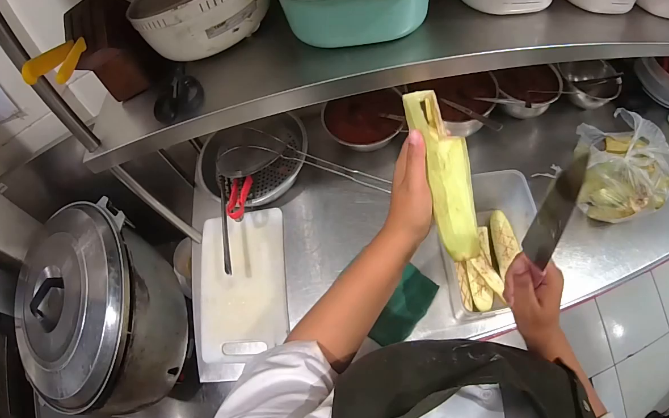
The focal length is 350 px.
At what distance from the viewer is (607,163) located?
54.2 cm

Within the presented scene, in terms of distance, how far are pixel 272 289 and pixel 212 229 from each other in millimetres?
209

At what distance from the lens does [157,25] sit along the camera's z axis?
0.368 metres

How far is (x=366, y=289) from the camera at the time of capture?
35.7 cm

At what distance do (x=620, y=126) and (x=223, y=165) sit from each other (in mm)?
1023

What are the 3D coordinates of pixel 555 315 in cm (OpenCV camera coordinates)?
(22.3, 11.6, 29.8)

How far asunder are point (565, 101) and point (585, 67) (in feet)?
0.432

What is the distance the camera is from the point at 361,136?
752 mm

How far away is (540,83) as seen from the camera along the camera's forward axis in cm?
67.6

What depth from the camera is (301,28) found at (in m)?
0.405

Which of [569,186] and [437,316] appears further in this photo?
[437,316]

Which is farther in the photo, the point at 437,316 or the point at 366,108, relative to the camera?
the point at 366,108

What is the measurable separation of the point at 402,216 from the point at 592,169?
1.691 feet

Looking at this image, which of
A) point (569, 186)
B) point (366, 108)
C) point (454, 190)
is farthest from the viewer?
point (366, 108)

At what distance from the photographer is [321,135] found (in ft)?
2.658

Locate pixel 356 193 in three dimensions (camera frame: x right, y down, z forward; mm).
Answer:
(46, -33, 757)

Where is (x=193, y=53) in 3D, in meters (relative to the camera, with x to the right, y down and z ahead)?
(-0.203, -0.209, 0.424)

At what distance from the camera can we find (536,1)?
37.7cm

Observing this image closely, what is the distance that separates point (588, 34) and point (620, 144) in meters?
0.372

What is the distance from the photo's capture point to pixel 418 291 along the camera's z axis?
0.618 metres

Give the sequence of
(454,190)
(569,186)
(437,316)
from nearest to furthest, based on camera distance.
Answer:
(569,186) < (454,190) < (437,316)

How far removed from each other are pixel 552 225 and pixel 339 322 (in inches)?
9.17

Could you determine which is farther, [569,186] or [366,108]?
[366,108]
